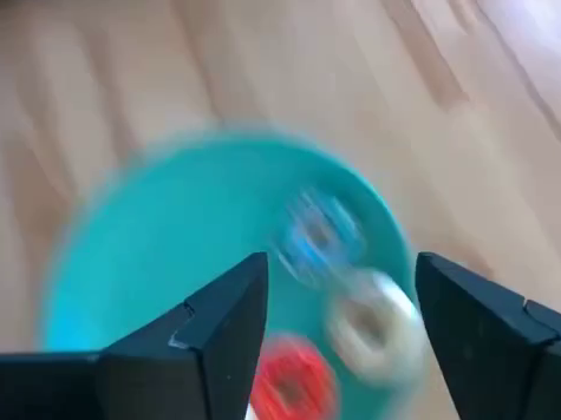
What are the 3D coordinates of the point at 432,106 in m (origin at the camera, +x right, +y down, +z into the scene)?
(0.101, -0.069, 0.247)

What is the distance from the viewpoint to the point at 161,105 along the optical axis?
260 millimetres

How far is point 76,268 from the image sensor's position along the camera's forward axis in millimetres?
220

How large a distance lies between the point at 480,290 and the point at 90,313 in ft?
0.675

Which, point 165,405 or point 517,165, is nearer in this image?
point 165,405

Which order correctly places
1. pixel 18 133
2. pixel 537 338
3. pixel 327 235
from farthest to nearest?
pixel 18 133, pixel 327 235, pixel 537 338

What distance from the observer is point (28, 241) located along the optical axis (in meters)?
0.240

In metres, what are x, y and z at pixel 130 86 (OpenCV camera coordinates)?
(-0.099, -0.082, 0.265)

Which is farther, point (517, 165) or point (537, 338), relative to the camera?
point (517, 165)

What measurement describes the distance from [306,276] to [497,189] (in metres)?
0.131

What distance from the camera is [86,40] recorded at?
0.277 metres

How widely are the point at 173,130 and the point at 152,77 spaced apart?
4.3cm

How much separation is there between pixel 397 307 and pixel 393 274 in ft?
0.067

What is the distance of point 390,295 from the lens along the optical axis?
186mm

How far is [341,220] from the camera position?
0.216 m

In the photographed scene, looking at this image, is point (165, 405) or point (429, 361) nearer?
point (165, 405)

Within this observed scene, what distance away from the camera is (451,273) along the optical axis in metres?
0.087

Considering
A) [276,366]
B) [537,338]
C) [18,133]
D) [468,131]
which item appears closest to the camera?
[537,338]

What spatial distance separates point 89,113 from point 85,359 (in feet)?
0.855

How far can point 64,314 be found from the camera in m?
0.214

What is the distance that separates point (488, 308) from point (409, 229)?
16.1 centimetres

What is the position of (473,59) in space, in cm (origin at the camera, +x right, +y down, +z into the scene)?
(13.4, -10.5, 25.4)

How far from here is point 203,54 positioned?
26.9cm
